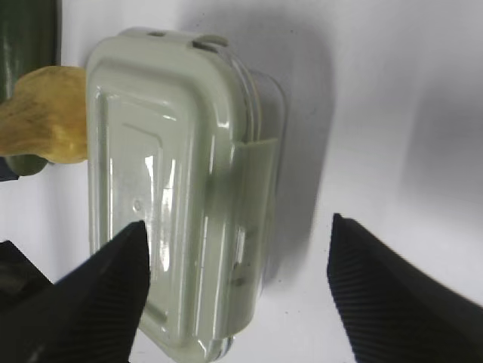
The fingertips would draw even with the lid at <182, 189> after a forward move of 3.4 centimetres.
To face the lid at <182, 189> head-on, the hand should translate 2.3 centimetres to the left and 0.3 centimetres up.
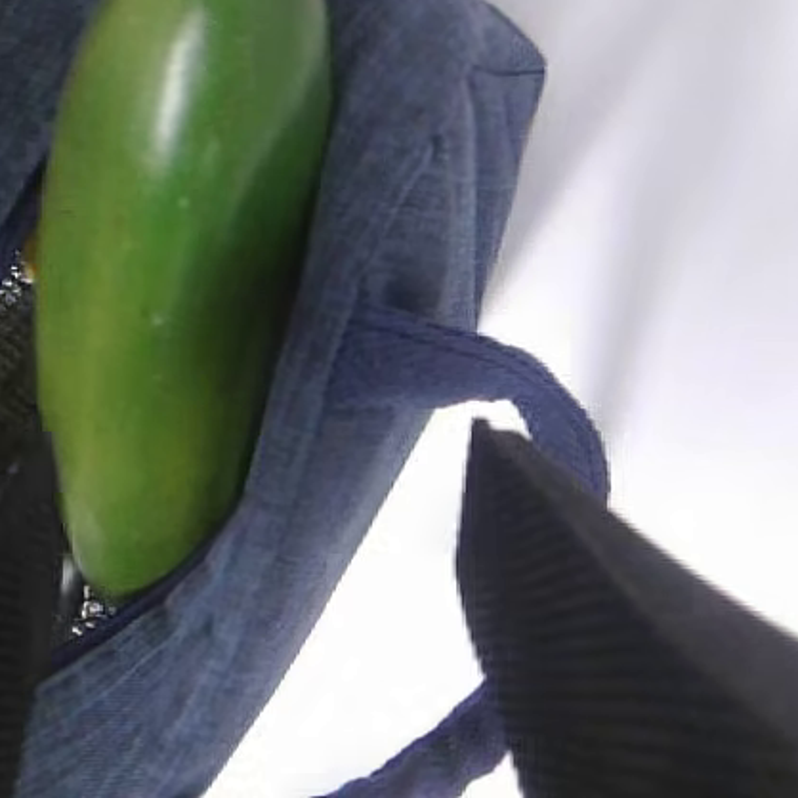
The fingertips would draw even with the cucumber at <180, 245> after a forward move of 3.2 centimetres.
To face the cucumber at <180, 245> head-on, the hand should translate 1.1 centimetres to the left and 2.4 centimetres up.
